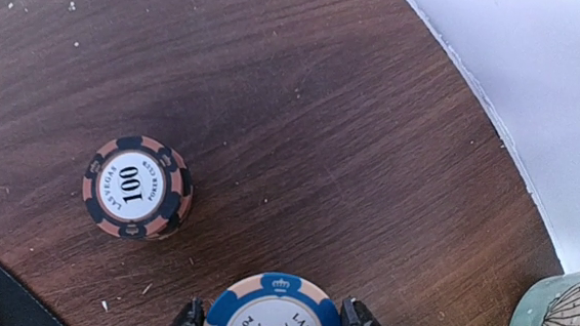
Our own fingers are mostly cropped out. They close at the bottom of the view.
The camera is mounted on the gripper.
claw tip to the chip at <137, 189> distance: 0.07 m
